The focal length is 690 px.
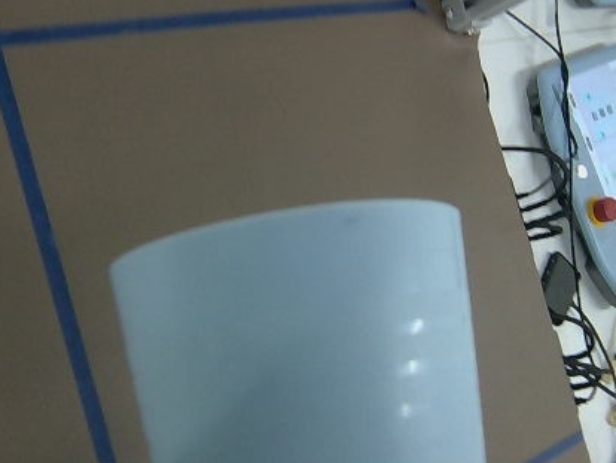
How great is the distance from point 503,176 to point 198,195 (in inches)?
11.45

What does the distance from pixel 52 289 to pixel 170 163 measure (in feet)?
0.357

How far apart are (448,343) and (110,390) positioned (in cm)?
31.8

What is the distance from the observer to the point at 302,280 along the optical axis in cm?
10.5

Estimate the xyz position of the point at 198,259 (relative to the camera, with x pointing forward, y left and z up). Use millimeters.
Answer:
(108, 17, -4)

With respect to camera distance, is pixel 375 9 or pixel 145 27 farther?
pixel 375 9

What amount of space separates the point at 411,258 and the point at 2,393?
0.319m

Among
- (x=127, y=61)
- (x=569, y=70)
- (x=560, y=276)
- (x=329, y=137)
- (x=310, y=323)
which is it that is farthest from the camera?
(x=569, y=70)

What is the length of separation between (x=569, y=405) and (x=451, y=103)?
0.280 metres

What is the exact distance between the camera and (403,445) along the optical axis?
110 mm

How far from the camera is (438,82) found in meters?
0.582

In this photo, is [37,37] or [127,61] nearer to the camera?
[37,37]

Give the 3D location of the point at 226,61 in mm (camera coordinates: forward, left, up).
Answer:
(472, 56, 117)

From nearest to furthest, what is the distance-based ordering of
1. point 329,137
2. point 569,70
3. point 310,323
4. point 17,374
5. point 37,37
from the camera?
point 310,323 < point 17,374 < point 37,37 < point 329,137 < point 569,70

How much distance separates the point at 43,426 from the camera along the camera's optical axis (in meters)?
0.371

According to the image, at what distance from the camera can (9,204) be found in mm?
379

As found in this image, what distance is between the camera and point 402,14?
0.572m

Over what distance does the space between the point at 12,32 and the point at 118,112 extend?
2.95 inches

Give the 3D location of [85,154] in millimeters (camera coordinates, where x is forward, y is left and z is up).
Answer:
(408, 134, 47)

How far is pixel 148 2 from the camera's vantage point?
44.7 centimetres

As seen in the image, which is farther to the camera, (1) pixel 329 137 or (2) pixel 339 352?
(1) pixel 329 137

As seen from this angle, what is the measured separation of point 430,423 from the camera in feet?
0.371

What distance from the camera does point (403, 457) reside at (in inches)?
4.33
